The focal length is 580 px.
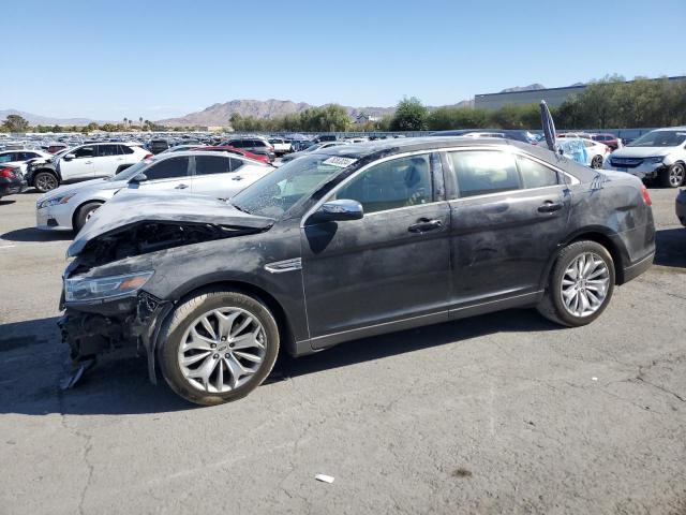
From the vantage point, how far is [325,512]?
2.84m

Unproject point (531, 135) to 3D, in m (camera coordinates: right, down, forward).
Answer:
(7.90, -5.11, 24.19)

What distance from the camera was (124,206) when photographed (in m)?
4.69

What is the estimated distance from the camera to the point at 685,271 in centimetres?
709

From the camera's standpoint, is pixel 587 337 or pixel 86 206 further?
pixel 86 206

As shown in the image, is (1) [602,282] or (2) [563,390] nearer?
(2) [563,390]

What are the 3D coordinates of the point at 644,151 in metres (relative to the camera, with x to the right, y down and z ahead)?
(8.44, -2.95, 16.11)

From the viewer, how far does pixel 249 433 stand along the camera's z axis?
3602 mm

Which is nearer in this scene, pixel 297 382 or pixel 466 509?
pixel 466 509

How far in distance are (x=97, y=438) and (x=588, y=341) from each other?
3.88 metres

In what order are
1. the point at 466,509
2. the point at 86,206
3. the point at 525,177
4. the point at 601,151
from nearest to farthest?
the point at 466,509 < the point at 525,177 < the point at 86,206 < the point at 601,151

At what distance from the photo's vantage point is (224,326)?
3912 mm

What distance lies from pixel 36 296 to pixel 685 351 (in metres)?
6.70

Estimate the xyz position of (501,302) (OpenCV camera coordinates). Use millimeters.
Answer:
(1316, 370, 4797)

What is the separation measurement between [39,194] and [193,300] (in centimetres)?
1917

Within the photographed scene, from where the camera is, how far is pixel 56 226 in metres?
10.6

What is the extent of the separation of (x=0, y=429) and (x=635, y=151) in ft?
55.5

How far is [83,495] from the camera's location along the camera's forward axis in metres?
3.04

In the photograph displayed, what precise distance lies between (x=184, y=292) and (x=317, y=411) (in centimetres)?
119

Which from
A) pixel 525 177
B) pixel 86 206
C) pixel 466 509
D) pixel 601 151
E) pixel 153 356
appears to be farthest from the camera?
pixel 601 151

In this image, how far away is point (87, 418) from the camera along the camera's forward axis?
3850 millimetres

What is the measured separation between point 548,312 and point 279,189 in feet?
8.58

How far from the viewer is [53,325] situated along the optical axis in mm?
5684
